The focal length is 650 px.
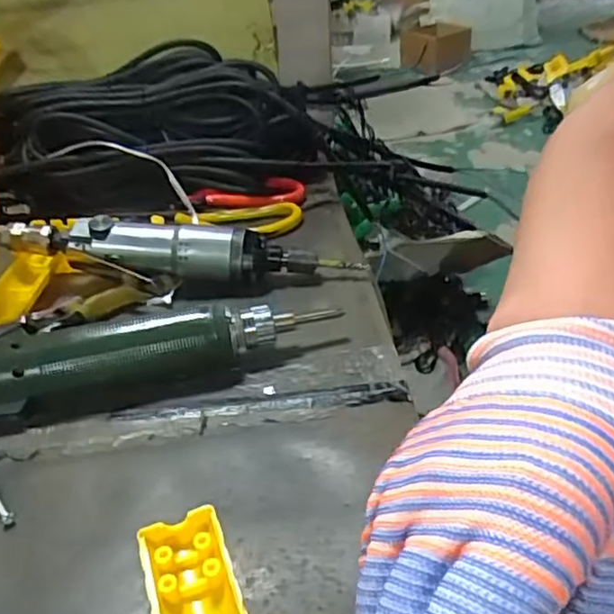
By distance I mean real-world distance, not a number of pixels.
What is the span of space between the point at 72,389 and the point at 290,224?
247 millimetres

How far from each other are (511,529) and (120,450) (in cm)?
24.7

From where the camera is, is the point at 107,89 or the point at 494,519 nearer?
the point at 494,519

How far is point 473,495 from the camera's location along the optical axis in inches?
6.24

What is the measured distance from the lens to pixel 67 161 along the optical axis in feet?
1.89

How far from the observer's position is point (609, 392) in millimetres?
187

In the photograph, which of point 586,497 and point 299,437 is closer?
point 586,497

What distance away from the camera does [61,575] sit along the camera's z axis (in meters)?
0.28

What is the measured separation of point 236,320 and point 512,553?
265 mm

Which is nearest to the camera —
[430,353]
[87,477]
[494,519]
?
[494,519]

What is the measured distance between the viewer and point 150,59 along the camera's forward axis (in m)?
0.61

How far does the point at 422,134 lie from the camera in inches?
109.79

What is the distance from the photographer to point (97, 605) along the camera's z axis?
26.9cm

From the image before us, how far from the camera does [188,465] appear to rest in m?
0.34

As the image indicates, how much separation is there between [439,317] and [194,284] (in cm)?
126.3

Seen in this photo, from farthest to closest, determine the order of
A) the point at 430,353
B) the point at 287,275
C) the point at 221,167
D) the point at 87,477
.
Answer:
the point at 430,353
the point at 221,167
the point at 287,275
the point at 87,477

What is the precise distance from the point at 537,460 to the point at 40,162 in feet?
1.77

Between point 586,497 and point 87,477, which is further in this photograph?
point 87,477

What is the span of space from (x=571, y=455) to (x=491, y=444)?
1.9 cm

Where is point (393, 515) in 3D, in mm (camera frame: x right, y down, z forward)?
(24, 58, 179)

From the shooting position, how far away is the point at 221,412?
36.3cm

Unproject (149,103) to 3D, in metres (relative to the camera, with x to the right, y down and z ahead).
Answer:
(-0.145, -0.188, 0.592)

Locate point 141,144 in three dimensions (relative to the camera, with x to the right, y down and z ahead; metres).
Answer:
(-0.147, -0.144, 0.570)
